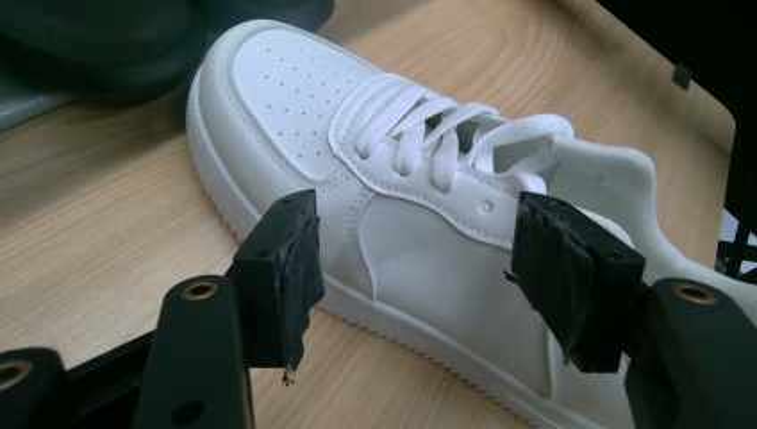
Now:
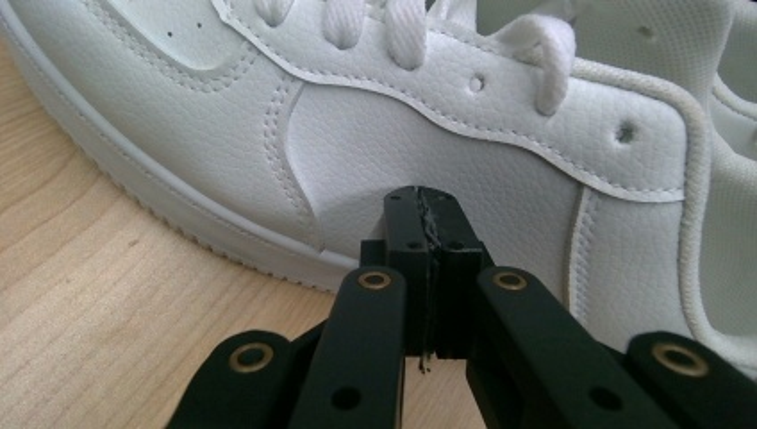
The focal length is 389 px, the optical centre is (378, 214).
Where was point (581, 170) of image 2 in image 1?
hidden
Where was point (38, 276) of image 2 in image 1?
hidden
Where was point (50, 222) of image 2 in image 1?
hidden
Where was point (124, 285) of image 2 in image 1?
hidden
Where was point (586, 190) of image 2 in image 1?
hidden
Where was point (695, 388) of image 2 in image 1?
on the gripper
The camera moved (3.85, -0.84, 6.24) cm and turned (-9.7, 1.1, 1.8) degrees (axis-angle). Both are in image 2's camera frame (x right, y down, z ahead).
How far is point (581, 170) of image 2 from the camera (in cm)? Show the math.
Same point in image 1: hidden, so can't triangulate
Depth by eye: about 9.5 cm
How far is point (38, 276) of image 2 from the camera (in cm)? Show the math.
Same point in image 1: hidden, so can't triangulate
Depth by eye: about 11.3 cm
